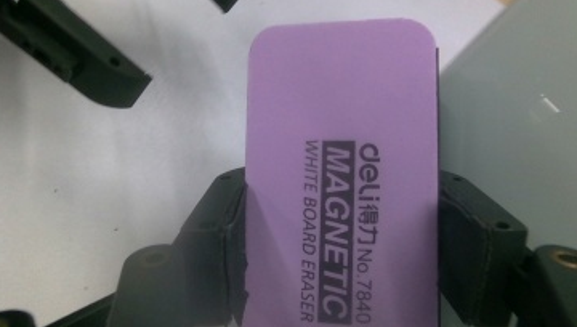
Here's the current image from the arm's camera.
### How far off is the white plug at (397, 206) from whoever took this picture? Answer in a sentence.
I don't see a white plug.

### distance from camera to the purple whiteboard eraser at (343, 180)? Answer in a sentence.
The distance between the lens and the purple whiteboard eraser at (343, 180) is 81 millimetres.

